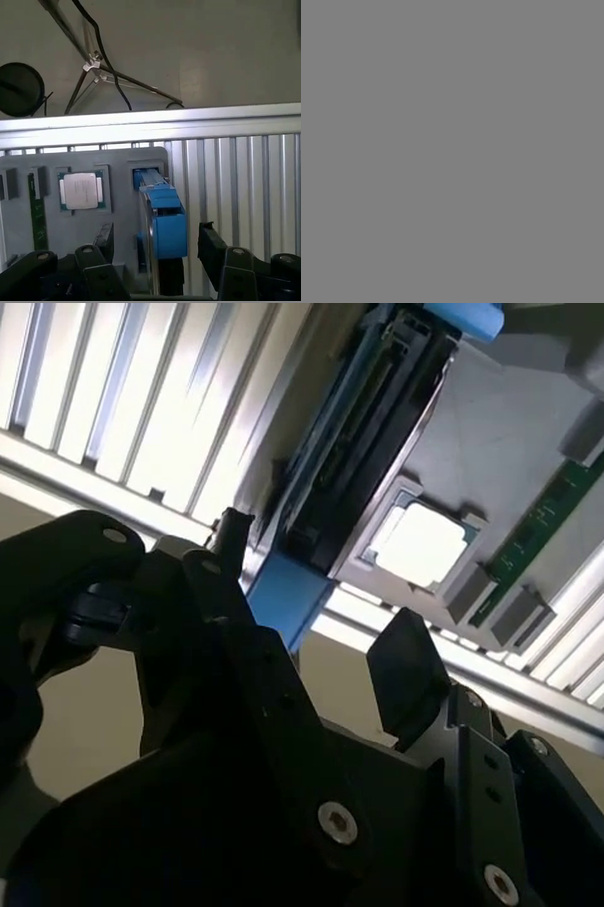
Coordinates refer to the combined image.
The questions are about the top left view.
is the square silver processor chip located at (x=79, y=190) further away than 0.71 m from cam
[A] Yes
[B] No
B
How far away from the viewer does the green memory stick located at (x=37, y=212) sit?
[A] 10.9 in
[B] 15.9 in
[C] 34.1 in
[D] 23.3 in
A
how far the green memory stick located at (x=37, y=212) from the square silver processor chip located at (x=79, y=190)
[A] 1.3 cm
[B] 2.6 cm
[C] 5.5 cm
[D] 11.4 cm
C
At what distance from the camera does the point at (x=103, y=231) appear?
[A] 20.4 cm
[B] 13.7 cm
B
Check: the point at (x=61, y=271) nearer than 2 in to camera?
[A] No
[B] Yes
A
